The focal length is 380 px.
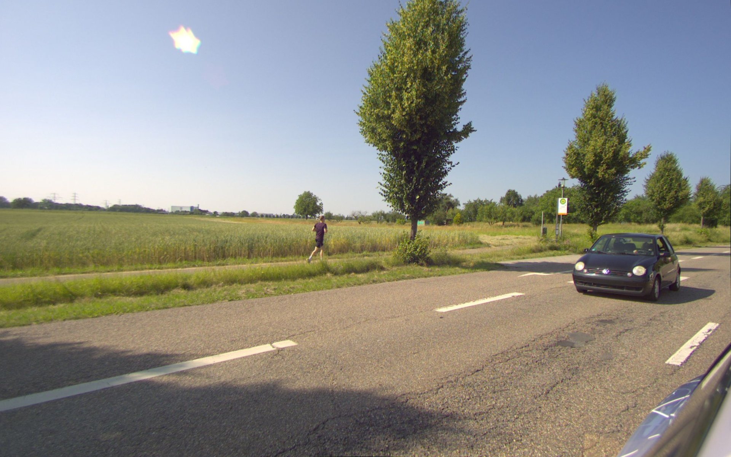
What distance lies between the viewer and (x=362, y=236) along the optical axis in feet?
68.3

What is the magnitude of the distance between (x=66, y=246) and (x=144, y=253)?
7.44 feet

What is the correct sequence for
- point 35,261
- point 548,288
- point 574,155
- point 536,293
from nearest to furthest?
point 536,293 → point 548,288 → point 35,261 → point 574,155

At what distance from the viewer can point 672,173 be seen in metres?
40.2

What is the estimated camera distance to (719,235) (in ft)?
178

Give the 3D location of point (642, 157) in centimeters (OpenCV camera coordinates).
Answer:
(1866, -424, 2506)

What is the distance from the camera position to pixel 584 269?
8.63 m

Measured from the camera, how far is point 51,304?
24.7 ft

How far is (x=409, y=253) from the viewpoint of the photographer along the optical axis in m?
14.4

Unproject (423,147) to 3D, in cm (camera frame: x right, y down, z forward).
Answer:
(224, -267, 1358)

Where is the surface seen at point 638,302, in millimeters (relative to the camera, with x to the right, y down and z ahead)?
(5652, 1533, 7698)

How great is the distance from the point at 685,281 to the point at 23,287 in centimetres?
1660

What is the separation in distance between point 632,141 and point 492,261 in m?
17.6

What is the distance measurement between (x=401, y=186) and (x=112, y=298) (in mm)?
9605

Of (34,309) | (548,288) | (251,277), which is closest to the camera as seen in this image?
(34,309)

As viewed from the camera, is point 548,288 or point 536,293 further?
point 548,288

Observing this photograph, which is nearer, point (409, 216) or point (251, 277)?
point (251, 277)

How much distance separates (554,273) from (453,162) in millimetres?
5331

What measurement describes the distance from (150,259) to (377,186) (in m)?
8.83

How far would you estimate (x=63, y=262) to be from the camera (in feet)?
39.9

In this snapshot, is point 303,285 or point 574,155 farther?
point 574,155

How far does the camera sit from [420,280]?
10738 millimetres

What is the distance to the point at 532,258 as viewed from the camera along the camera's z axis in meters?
19.1
